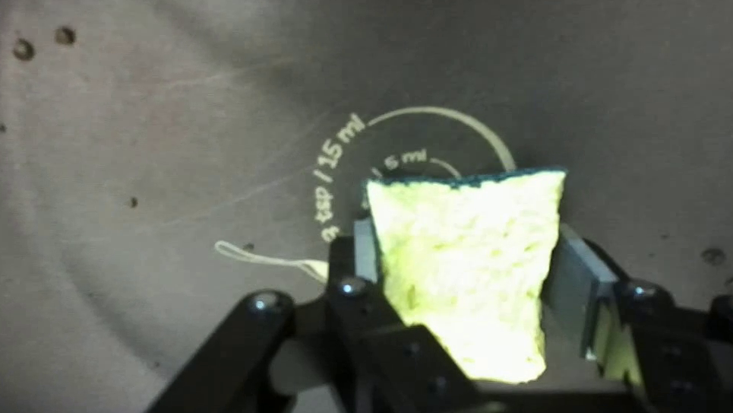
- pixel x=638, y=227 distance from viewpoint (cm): 17
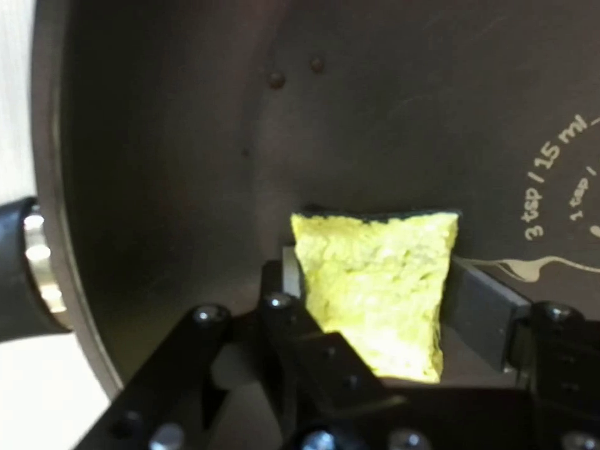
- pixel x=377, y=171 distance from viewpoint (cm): 15
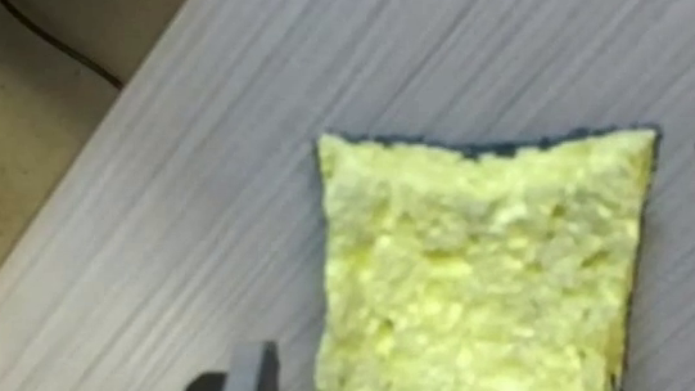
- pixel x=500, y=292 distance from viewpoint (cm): 15
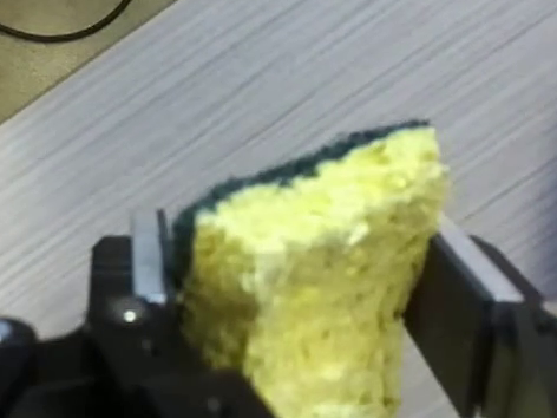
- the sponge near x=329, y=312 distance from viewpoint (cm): 15
